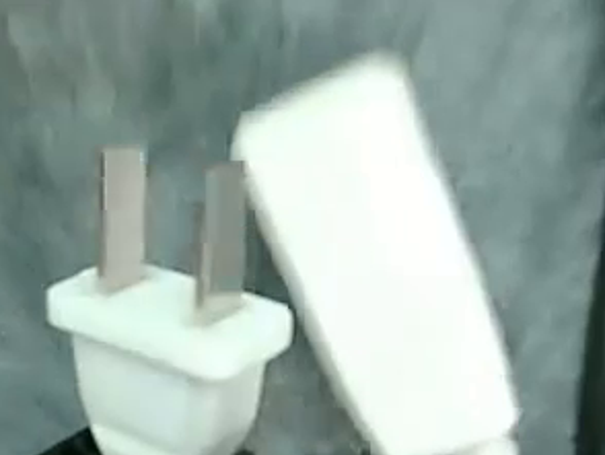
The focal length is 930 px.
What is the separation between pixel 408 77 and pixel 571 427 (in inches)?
2.16

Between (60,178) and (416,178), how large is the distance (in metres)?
0.063

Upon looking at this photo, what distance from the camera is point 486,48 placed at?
0.133 m

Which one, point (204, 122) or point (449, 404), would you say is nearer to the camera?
point (449, 404)

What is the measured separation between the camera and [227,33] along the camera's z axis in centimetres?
13.8

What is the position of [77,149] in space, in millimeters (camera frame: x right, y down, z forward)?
(-35, -13, 145)

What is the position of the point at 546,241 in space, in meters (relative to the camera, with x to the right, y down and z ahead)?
(0.033, 0.002, 0.136)

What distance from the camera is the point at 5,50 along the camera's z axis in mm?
144

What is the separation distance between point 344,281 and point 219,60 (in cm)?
4.5

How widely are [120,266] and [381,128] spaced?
0.112 ft

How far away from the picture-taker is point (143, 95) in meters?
0.142

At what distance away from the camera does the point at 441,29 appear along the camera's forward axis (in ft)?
0.440

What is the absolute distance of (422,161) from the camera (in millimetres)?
109

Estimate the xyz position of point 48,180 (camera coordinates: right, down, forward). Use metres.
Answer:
(-0.041, -0.008, 0.146)

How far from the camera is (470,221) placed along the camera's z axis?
0.137 m

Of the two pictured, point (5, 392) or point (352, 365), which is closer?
point (352, 365)

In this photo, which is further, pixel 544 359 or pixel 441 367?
pixel 544 359

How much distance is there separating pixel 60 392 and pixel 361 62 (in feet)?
0.235

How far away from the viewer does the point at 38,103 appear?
0.475 feet

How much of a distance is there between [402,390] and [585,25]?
0.055 meters

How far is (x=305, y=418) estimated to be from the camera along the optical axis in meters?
0.145
